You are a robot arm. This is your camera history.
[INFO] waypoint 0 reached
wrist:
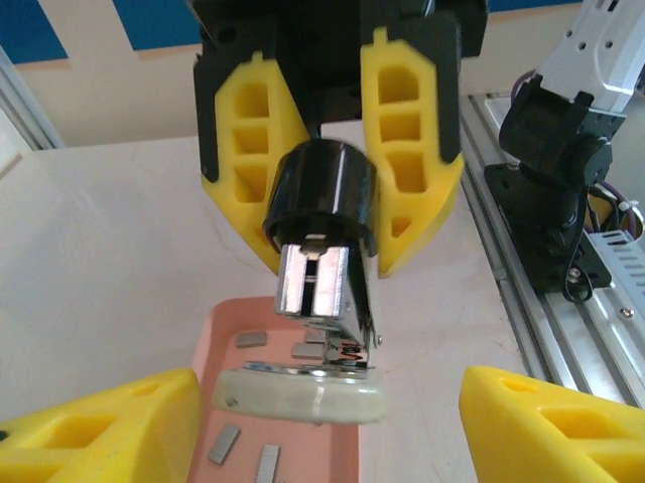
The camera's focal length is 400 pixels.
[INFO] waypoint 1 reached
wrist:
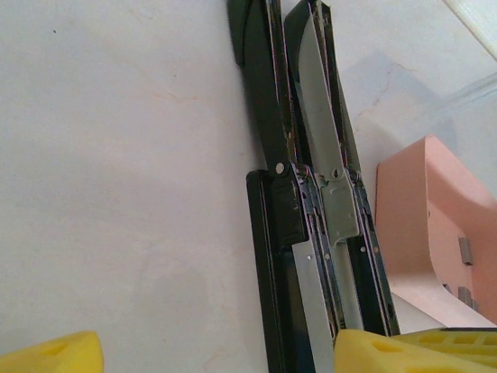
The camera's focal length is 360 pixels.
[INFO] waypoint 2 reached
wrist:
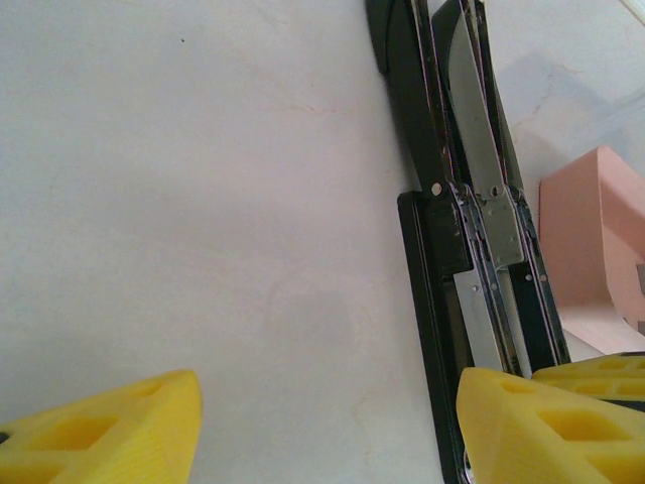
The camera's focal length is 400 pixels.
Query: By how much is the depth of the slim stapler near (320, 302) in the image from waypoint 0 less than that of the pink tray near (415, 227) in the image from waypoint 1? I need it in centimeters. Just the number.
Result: 15.7
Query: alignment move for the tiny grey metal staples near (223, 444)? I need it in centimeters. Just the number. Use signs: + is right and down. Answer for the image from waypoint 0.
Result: [-7.8, 19.9]
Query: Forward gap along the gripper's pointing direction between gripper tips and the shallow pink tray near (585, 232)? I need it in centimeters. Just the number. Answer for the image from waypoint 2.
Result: 15.0
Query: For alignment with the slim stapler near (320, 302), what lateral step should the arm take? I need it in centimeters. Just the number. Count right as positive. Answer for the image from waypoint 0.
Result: -0.2
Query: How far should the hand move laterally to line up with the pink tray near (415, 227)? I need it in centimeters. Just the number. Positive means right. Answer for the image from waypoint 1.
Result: 13.8
